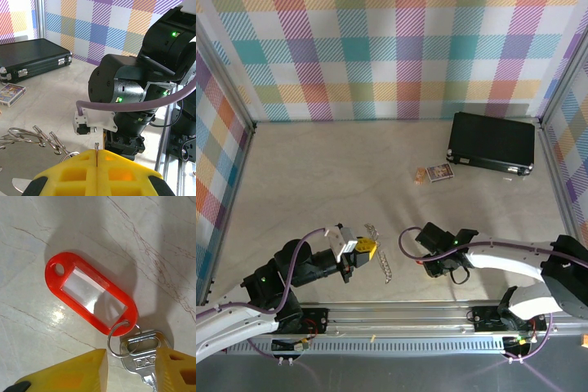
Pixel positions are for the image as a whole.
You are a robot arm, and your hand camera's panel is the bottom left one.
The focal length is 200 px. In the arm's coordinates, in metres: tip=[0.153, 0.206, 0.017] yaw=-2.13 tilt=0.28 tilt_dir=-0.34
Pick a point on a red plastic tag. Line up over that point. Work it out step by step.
Red plastic tag: pixel (91, 294)
Where the gripper would land: (131, 351)
Offset right in the image ≈ -0.019 m
Offset up in the image ≈ 0.030 m
Image right, in the arm's axes = (cos(yaw), sin(yaw)) = (cos(-2.13), sin(-2.13)) = (-0.531, -0.848)
Image up, in the arm's axes = (-sin(yaw), cos(yaw)) = (0.848, -0.531)
Move = offset right · image right + offset up · image up = -0.019 · (-0.531, -0.848) + 0.030 · (0.848, -0.531) = (0.036, 0.000) m
Target = tip + move = (0.153, 0.206) + (0.036, 0.000) = (0.189, 0.206) m
Distance to move = √(0.036² + 0.000²) = 0.036 m
Lined up before moving (within 0.02 m)? 0.036 ≥ 0.02, so no
